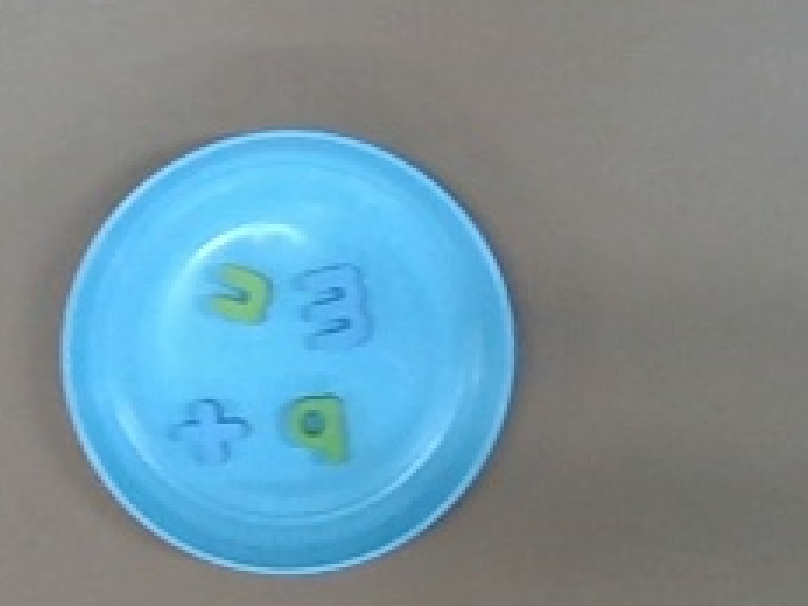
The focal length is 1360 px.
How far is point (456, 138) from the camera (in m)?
0.617
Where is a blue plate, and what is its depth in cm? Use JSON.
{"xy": [414, 450], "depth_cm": 62.7}
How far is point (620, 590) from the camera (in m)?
0.646
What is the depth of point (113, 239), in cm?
59.8
